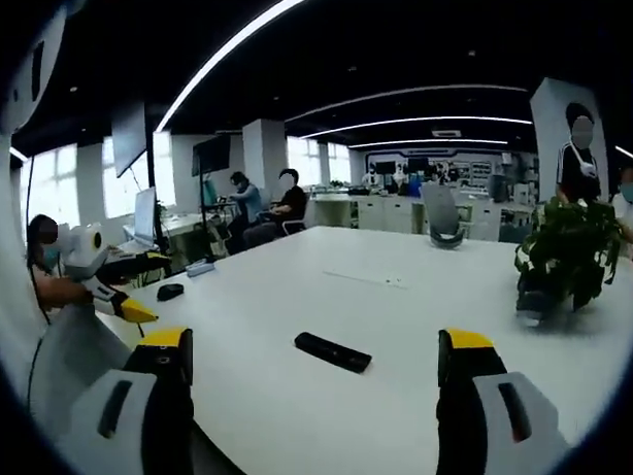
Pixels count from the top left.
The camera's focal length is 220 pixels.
Can you tell me whether the spot at (259, 142) or the spot at (176, 344) is closer to the camera?
spot at (176, 344)
From the camera's point of view, is the spot at (218, 248) or the spot at (169, 233) farther away?
spot at (218, 248)
Please determine whether the spot at (201, 163) is closer to the camera than the spot at (343, 199). (yes/no)
Yes.
From the camera, how far is the spot at (284, 334) (m)? Just the number.
0.43
